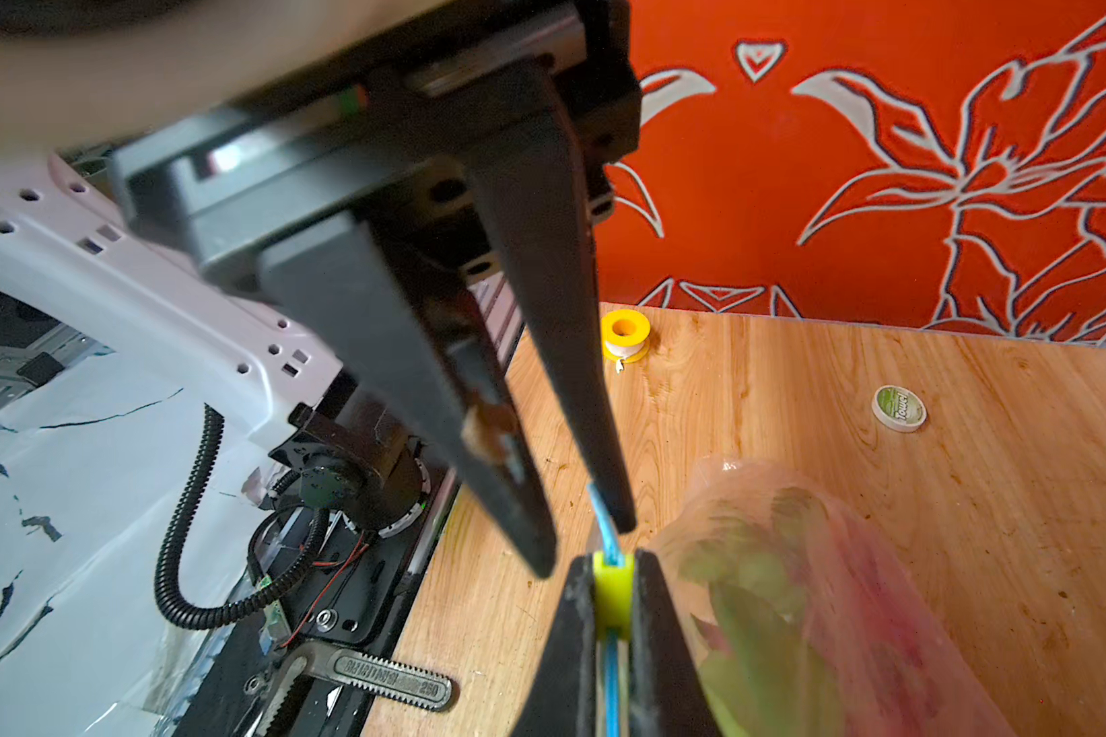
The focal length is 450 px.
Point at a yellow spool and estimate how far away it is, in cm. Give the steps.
Pixel: (626, 328)
Opposite edges: (625, 309), (625, 362)
Span in pixels = 362 − 309 = 53 px
Real span ≈ 6.0 cm
Distance from the camera = focal length × real span ÷ span in pixels = 450 × 6.0 ÷ 53 = 50.9 cm
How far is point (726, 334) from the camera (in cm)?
53.5
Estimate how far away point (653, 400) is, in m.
0.474
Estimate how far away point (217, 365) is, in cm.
25.3
